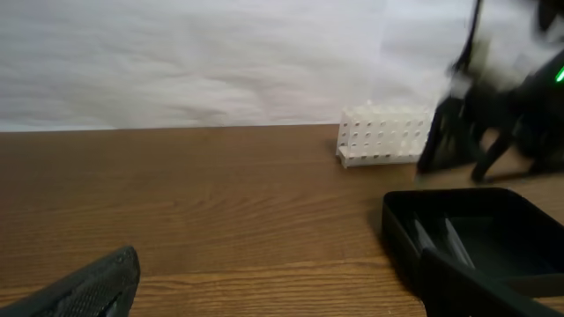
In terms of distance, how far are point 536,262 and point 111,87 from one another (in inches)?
28.54

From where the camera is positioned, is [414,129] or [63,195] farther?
[414,129]

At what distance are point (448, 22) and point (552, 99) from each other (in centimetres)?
45.5

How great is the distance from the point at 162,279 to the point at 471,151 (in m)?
0.32

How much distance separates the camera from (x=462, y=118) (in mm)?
246

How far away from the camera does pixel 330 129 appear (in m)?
0.63

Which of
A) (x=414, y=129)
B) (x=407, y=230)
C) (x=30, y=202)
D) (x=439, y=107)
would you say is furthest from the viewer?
(x=414, y=129)

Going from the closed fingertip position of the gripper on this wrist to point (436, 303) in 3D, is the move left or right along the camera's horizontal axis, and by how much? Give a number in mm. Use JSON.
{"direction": "right", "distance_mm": 47}

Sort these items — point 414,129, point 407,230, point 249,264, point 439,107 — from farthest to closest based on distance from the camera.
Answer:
1. point 414,129
2. point 407,230
3. point 249,264
4. point 439,107

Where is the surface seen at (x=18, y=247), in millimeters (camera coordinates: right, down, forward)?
(-296, 102, 325)

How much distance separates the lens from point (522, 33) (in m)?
0.60

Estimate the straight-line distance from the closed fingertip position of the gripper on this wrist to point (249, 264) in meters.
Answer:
0.23

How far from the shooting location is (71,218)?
1.208 feet

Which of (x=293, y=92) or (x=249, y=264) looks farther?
(x=293, y=92)

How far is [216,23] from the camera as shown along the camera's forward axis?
53.1cm

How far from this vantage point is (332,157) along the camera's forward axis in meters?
0.53

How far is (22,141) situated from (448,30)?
2.910ft

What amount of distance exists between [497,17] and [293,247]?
0.64m

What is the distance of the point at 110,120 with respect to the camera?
607 mm

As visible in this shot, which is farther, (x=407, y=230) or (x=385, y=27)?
(x=385, y=27)

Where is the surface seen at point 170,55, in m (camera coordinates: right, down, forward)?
(-0.205, -0.202, 0.554)

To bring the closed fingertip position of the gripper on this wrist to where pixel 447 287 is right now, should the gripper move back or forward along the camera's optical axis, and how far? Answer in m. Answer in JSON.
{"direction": "back", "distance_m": 0.019}

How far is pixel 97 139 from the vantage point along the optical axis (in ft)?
1.88

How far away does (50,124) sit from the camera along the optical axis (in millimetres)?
600

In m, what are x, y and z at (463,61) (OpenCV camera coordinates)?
(0.195, -0.102, 0.295)

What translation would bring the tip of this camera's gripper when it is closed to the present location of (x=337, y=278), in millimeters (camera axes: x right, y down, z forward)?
(64, 89, 202)

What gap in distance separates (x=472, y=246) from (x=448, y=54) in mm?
449
